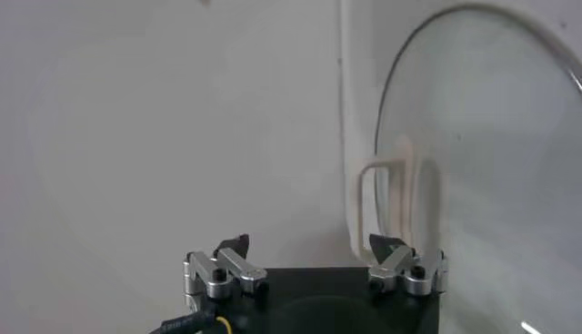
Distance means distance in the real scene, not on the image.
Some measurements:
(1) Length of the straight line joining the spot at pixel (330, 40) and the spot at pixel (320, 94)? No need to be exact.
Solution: The distance of the spot at pixel (330, 40) from the spot at pixel (320, 94) is about 10 centimetres.
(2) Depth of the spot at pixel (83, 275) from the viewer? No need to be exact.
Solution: In this image, the depth of the spot at pixel (83, 275) is roughly 63 centimetres.
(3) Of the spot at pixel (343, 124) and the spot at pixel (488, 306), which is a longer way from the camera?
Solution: Of the spot at pixel (343, 124) and the spot at pixel (488, 306), the more distant from the viewpoint is the spot at pixel (343, 124).
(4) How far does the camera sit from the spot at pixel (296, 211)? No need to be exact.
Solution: The spot at pixel (296, 211) has a depth from the camera of 62 centimetres.
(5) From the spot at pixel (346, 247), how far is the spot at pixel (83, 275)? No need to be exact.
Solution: As the crow flies, the spot at pixel (346, 247) to the spot at pixel (83, 275) is 57 centimetres.
